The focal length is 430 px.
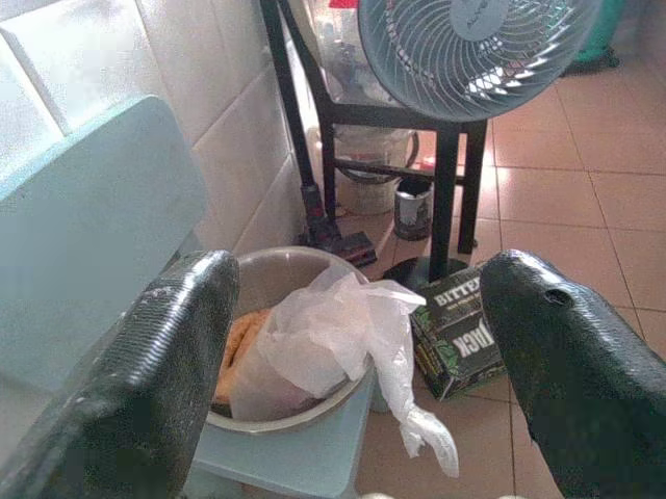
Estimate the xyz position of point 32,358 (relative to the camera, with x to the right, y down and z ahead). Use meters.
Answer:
(-0.288, 0.102, 0.397)

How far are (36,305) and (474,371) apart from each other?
0.652m

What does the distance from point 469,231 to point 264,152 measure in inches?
20.68

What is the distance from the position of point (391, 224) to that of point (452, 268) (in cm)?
24.2

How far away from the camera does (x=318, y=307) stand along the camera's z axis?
490mm

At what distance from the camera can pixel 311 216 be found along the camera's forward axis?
3.500 feet

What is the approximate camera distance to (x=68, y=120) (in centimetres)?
44.7

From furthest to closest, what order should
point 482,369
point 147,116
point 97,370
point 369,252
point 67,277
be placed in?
point 369,252 > point 482,369 > point 147,116 > point 67,277 > point 97,370

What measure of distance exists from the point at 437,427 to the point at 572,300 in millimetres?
584

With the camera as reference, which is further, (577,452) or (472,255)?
(472,255)

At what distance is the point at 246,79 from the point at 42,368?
23.21 inches

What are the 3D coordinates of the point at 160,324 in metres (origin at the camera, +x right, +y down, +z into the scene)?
(-0.028, 0.012, 0.065)

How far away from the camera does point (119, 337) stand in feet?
0.207

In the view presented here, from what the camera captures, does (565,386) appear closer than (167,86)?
Yes

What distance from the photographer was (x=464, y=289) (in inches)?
32.51

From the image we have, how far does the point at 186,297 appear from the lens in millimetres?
73

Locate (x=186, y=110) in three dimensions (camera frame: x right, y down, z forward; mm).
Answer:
(-231, -211, 640)

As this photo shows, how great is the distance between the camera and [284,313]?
0.598 m

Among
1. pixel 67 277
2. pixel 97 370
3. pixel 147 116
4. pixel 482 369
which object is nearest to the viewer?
pixel 97 370

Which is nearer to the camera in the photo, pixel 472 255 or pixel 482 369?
pixel 482 369

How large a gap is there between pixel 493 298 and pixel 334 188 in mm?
1046

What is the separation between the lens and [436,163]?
2.420 ft

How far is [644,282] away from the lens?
0.976 metres
